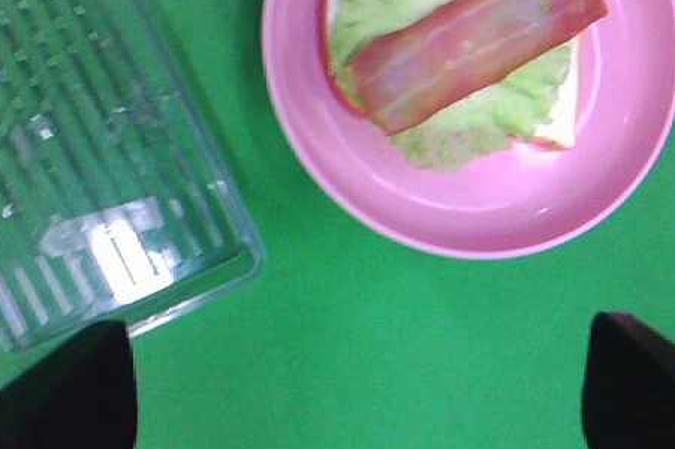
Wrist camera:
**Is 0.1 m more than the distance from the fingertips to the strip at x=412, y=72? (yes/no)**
No.

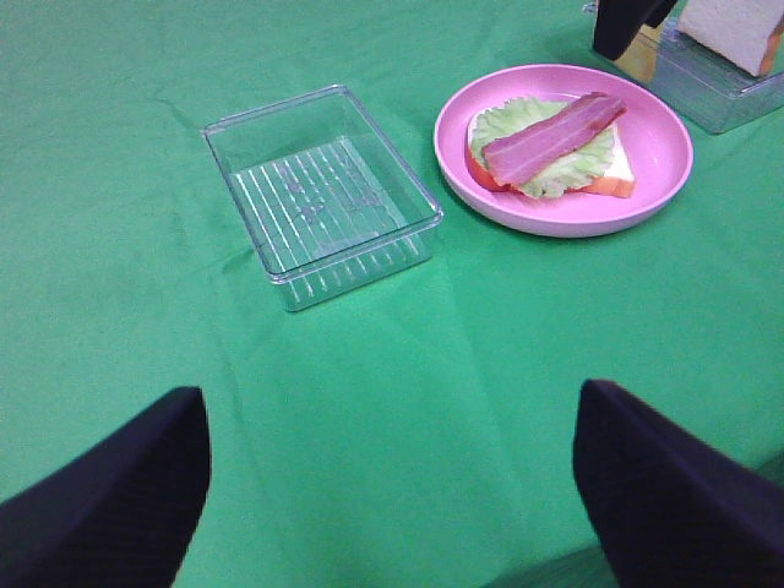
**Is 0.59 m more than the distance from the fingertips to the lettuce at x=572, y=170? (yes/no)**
Yes.

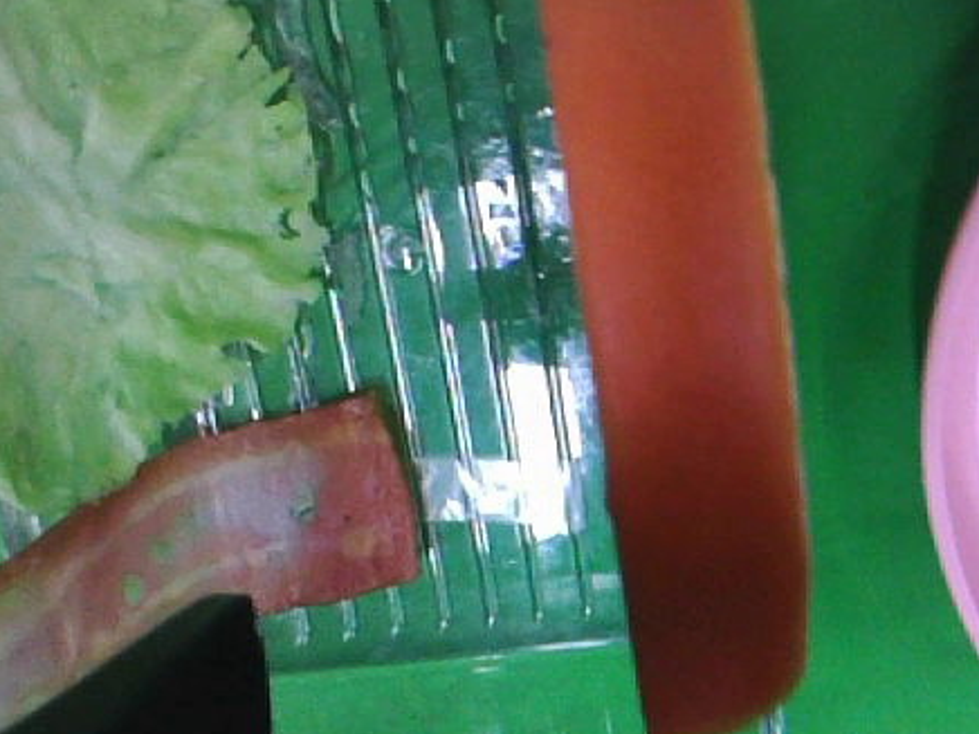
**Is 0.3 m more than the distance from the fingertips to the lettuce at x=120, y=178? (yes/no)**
Yes.

